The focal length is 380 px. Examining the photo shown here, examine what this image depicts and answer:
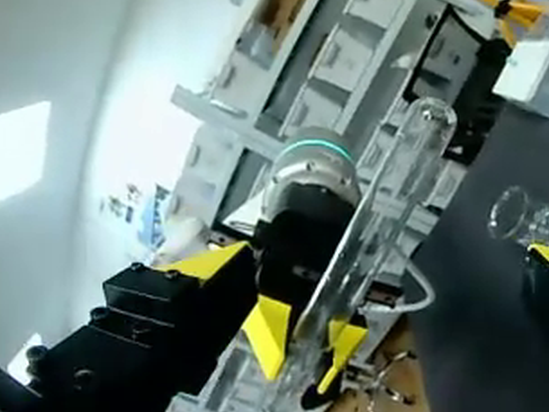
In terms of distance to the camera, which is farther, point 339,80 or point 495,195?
point 339,80

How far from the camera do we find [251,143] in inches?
76.03

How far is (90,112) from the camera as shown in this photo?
266.1cm

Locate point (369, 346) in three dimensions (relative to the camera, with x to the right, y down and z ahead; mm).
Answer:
(570, 966, 2397)

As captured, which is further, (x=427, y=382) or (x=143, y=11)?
(x=143, y=11)

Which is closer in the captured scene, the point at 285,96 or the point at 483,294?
the point at 483,294

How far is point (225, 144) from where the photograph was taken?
2046 millimetres

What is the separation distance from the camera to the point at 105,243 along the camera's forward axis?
3188 millimetres

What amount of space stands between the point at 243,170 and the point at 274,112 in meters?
0.428

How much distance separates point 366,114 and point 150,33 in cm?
157.9

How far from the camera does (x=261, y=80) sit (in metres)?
1.834

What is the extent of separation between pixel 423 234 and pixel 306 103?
97.6cm

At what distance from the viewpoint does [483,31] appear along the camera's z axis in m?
1.587

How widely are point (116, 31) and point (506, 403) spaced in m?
2.835

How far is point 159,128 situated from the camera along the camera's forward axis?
2602mm

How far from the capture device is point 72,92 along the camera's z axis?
7.611 feet

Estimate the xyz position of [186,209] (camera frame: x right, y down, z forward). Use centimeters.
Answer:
(-52.6, 3.8, 222.7)

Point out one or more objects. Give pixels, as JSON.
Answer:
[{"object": "test tube", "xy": [387, 186]}]
